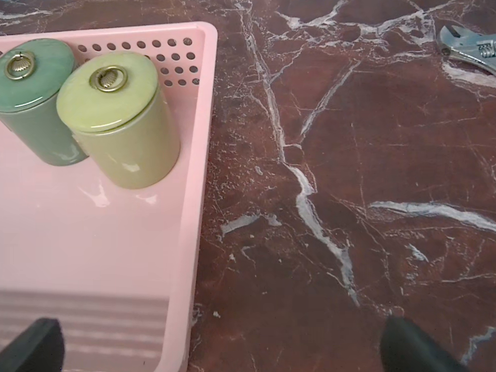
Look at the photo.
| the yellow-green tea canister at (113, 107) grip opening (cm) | 7 |
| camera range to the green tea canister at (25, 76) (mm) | 271 |
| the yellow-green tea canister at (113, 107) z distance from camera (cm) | 24 |
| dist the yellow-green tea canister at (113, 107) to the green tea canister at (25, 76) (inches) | 3 |
